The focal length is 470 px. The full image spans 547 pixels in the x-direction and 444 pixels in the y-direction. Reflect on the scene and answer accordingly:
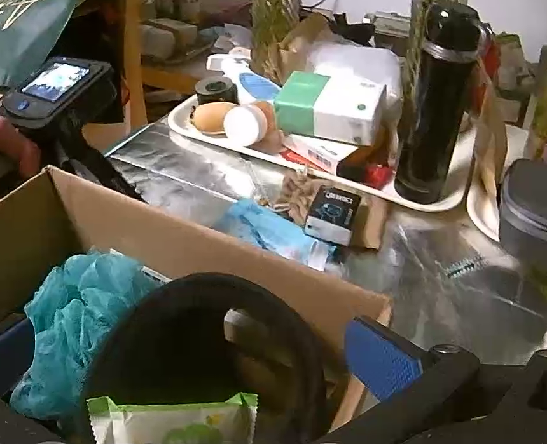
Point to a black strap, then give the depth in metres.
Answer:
(261,316), 0.239 metres

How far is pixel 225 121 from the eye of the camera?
24.61 inches

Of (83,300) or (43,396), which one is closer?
(43,396)

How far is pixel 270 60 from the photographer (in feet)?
2.403

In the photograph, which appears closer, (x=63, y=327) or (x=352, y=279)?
(x=63, y=327)

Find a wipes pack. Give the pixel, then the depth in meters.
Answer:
(173, 421), 0.251 meters

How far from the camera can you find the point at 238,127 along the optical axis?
24.35 inches

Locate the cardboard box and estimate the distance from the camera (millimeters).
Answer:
(135, 221), 304 millimeters

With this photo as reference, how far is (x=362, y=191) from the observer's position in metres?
0.570

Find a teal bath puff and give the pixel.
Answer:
[77, 303]

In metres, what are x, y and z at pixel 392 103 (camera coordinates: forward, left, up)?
(0.623, -0.164, 0.158)

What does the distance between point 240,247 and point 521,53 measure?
85.7 cm

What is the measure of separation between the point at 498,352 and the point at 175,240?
0.330 m

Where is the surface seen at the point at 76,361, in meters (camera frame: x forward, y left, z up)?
(0.261, 0.116, -0.085)

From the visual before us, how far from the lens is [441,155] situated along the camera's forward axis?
0.535 metres

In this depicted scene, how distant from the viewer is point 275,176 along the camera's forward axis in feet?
1.993

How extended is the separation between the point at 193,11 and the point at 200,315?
1.133m

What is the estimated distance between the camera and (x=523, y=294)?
18.49 inches

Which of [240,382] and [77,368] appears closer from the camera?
[77,368]

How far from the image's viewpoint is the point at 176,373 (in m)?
0.277

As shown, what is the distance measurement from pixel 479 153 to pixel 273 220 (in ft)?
0.932
